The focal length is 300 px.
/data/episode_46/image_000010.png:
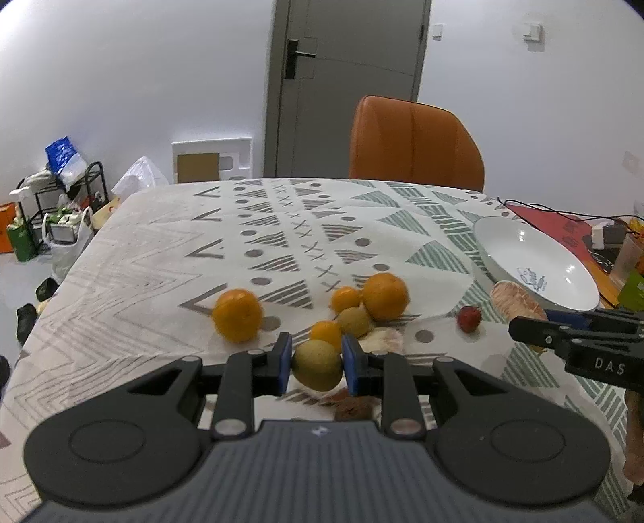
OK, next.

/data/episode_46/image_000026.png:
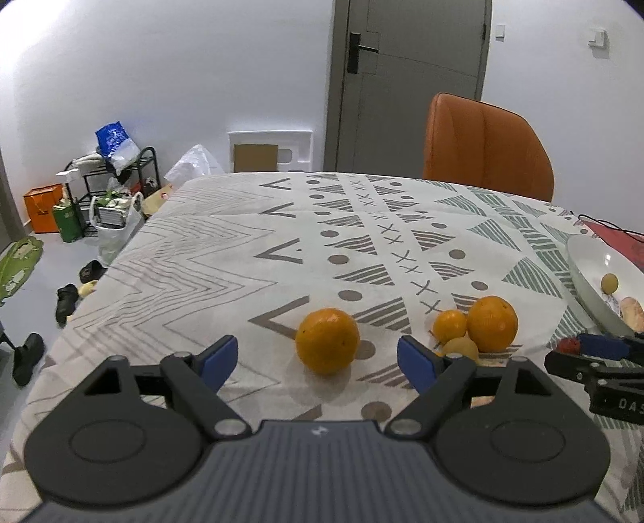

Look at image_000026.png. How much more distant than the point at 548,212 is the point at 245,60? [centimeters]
The point at 245,60 is more remote from the camera than the point at 548,212 by 82.0 cm.
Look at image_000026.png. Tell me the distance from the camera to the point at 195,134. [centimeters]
The distance between the camera and the point at 195,134 comes out to 147.6 cm.
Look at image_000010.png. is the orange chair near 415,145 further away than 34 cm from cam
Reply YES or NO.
YES
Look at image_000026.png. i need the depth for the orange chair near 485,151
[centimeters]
Along the camera's viewing axis, the orange chair near 485,151 is 70.0 cm out.
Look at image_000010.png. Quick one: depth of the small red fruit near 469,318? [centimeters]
The small red fruit near 469,318 is at a depth of 24.5 cm.
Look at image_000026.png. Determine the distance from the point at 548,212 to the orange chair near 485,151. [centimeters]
A string stretched from the point at 548,212 to the orange chair near 485,151 would measure 34.7 cm.
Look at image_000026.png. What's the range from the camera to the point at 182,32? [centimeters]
The z-distance from the camera to the point at 182,32 is 110.3 cm.
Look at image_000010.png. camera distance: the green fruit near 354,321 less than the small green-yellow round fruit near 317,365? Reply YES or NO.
NO
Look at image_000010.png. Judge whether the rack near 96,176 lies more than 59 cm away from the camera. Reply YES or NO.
YES
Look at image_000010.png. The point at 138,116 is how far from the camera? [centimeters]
Along the camera's viewing axis, the point at 138,116 is 128.7 cm out.
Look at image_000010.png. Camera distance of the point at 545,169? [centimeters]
The z-distance from the camera to the point at 545,169 is 82.1 cm.
